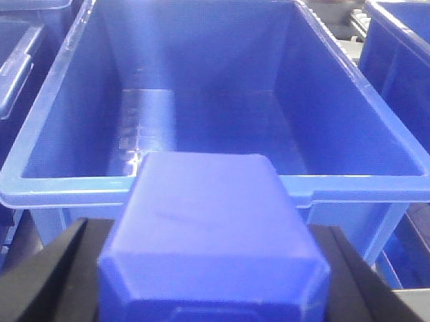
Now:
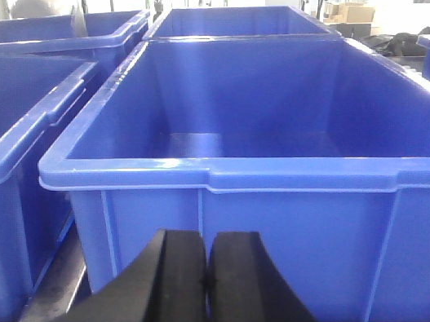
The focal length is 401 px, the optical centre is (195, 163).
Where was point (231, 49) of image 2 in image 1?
[183, 7]
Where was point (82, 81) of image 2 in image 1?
[28, 56]
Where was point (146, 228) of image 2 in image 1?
hidden
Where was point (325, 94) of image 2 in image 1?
[274, 55]
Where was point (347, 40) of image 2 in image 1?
[297, 3]
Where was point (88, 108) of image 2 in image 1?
[38, 104]
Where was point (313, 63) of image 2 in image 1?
[264, 25]
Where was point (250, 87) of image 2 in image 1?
[202, 46]
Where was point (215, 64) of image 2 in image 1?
[167, 22]
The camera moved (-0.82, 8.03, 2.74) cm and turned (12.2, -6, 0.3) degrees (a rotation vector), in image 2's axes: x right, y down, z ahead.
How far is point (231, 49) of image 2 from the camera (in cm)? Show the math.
Match in image 1: (183, 7)
Lens distortion: small
Without the rotation = (183, 7) rotated by (-12.2, 6, -0.3) degrees = (224, 99)
Shift in y = 99 - 49 = 50 px
Pixels from centre = 99 - 163 = -64 px
Depth = (focal length * move down - pixels from centre * move ahead) / shift = (401 * 8.03 - (-64) * 2.74) / 50 = (3220.03 - (-175.36)) / 50 = 3395.39 / 50 = 67.9 cm
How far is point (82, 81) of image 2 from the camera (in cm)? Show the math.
Match in image 1: (28, 56)
Lens distortion: small
Without the rotation = (28, 56) rotated by (-12.2, 6, -0.3) degrees = (80, 147)
Shift in y = 147 - 81 = 66 px
Pixels from centre = 147 - 163 = -16 px
Depth = (focal length * move down - pixels from centre * move ahead) / shift = (401 * 8.03 - (-16) * 2.74) / 66 = (3220.03 - (-43.84)) / 66 = 3263.87 / 66 = 49.5 cm
